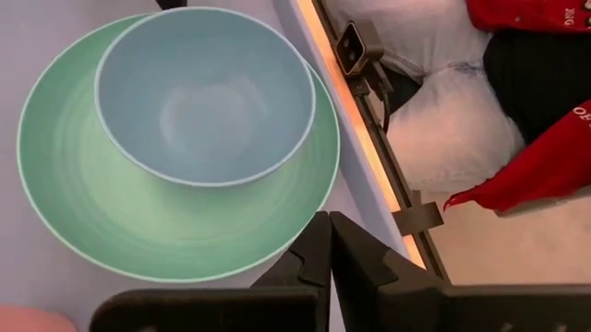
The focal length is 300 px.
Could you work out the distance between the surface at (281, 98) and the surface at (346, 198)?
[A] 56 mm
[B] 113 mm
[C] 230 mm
[B]
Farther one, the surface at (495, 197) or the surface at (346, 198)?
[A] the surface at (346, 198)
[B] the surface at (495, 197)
[B]
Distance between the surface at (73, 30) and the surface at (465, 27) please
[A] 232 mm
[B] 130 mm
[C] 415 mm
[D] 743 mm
[D]
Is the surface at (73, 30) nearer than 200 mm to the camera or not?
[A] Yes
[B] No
[B]
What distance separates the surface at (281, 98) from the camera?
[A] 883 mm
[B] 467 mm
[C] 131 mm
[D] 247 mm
[D]
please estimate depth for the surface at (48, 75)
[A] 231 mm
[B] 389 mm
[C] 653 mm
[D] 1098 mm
[A]
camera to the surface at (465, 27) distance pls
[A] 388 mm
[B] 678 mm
[B]
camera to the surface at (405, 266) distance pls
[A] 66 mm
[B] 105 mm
[A]
